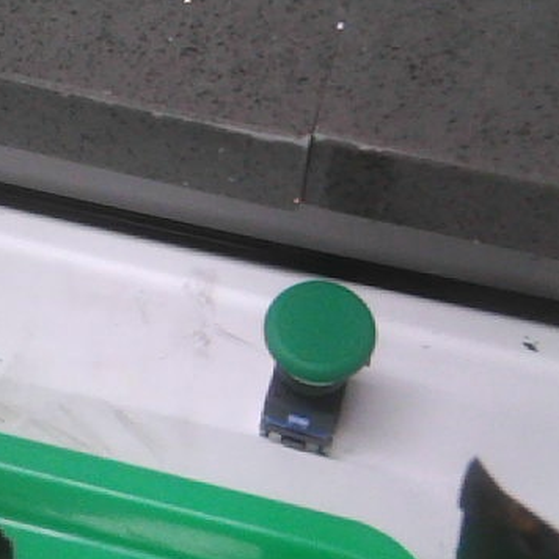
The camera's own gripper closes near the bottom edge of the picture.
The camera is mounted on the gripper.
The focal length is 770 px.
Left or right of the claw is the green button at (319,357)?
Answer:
right
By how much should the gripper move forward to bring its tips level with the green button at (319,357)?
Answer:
~0.14 m
